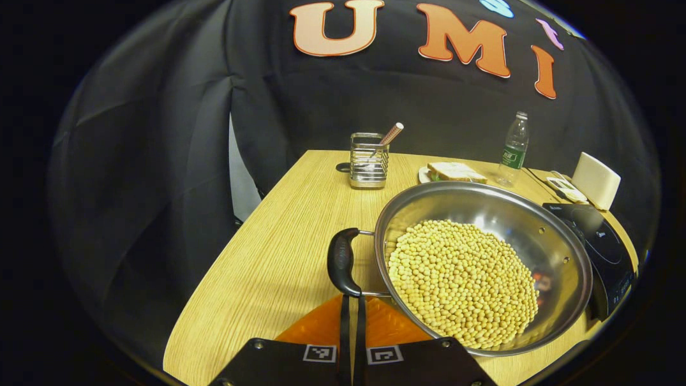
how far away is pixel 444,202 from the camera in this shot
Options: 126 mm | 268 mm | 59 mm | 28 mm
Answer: 268 mm
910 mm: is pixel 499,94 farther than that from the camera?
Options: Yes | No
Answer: No
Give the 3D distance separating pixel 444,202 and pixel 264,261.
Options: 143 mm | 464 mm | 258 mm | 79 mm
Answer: 258 mm
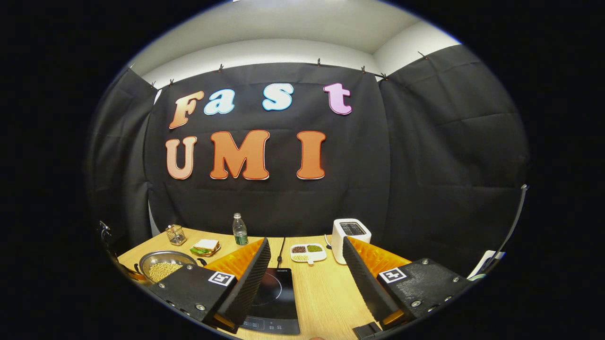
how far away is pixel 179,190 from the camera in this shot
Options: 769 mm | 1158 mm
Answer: 769 mm
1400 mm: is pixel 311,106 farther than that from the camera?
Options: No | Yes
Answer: No
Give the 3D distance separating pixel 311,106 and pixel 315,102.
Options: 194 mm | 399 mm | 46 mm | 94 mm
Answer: 46 mm
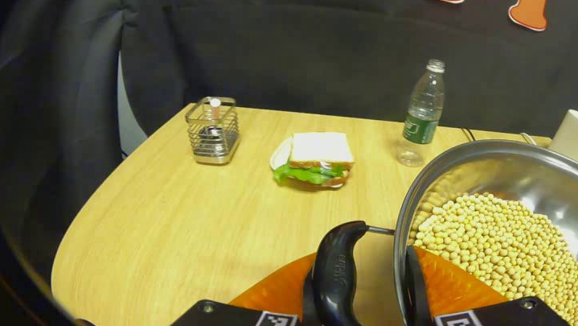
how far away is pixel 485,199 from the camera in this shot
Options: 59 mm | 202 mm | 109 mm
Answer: 202 mm
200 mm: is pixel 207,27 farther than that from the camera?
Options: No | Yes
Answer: Yes
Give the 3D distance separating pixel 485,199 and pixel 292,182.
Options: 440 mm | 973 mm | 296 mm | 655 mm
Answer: 296 mm
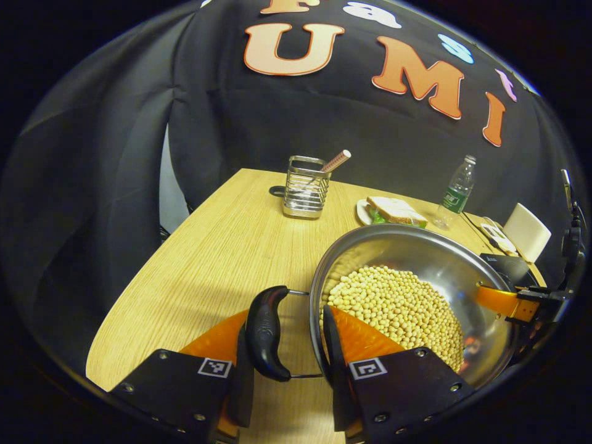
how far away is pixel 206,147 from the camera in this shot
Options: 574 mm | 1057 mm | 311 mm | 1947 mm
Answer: 574 mm
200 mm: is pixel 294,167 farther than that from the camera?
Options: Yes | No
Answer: Yes
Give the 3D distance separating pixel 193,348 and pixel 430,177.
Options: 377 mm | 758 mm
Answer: 758 mm
